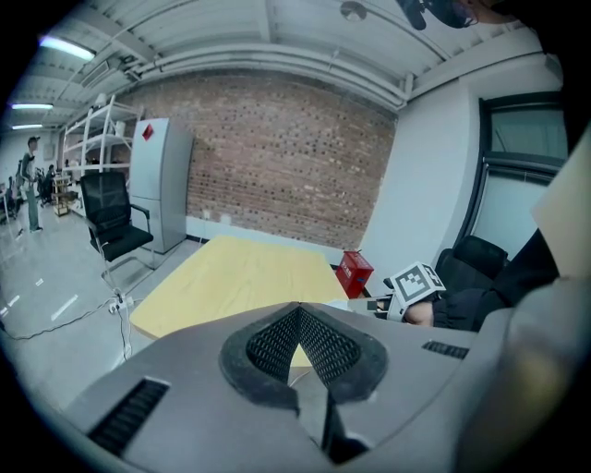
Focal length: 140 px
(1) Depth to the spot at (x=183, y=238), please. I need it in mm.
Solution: 1659
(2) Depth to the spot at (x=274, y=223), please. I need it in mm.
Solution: 1781
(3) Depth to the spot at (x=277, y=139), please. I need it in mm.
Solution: 1429
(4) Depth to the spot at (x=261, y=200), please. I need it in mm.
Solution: 1672
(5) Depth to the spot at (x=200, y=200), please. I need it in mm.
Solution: 1600
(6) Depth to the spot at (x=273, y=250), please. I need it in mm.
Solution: 658
